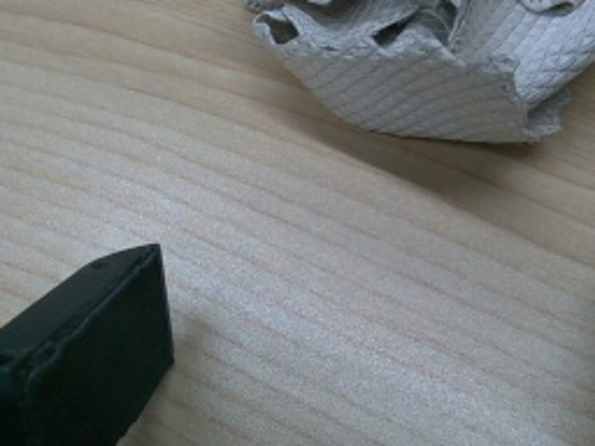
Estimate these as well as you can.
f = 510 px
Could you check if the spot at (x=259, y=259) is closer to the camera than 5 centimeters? No
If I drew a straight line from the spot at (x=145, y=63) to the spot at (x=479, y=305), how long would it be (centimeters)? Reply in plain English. ~10.3 centimeters
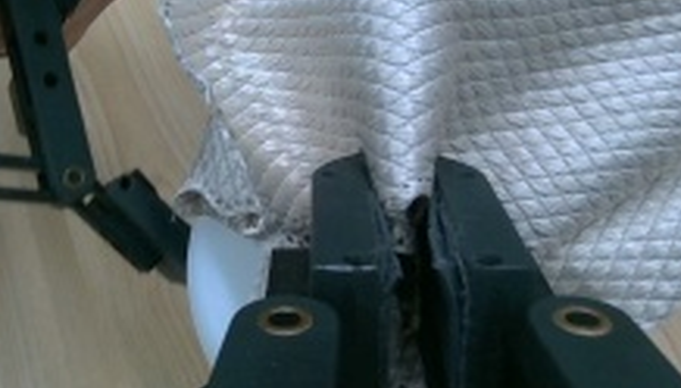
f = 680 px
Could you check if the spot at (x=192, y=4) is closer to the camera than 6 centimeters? No
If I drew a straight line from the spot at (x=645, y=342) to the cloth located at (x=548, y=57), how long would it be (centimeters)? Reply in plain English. ~5.4 centimeters
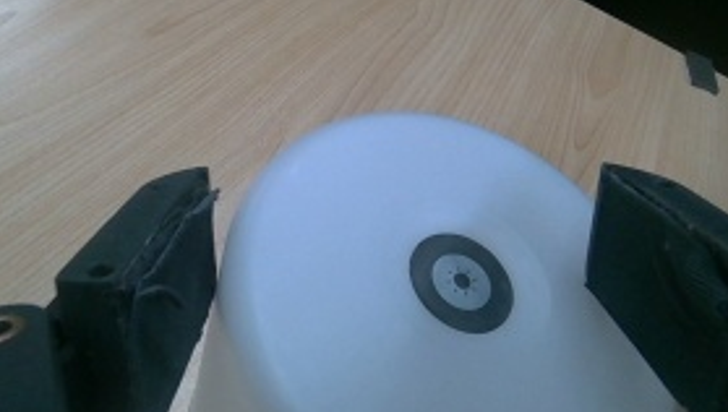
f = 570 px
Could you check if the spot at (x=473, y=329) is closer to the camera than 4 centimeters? No
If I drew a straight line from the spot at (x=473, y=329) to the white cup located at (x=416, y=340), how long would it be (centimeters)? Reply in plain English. ~0.9 centimeters
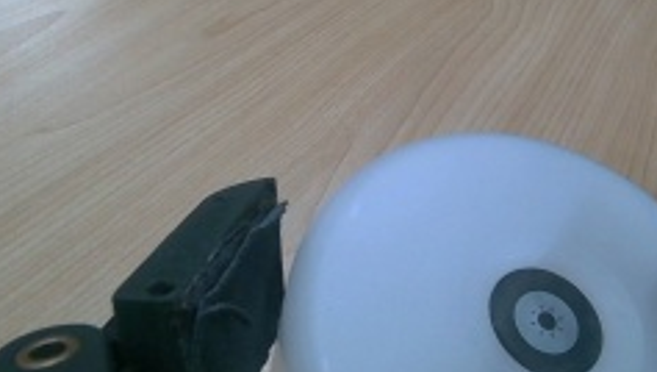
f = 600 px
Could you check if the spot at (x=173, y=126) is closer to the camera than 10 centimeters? No
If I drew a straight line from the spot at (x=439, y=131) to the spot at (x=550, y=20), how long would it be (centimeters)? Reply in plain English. ~14.1 centimeters
